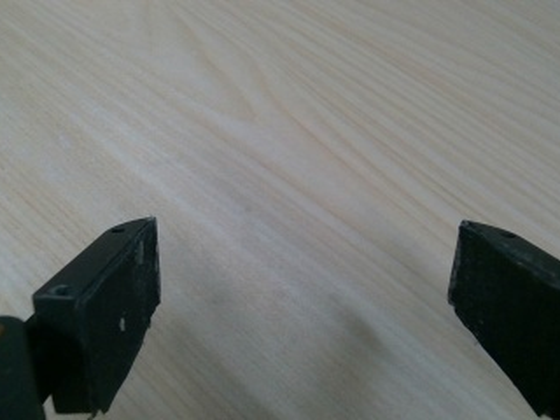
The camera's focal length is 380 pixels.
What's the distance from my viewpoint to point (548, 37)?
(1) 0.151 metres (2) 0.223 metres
2
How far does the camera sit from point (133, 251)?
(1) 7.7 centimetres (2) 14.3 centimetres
1
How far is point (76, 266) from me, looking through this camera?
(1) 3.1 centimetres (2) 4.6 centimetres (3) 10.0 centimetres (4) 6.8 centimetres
4
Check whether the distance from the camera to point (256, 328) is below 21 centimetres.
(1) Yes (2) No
1
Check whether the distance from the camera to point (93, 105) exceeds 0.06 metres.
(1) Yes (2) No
1
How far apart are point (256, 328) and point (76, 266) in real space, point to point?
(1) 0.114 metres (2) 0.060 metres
2
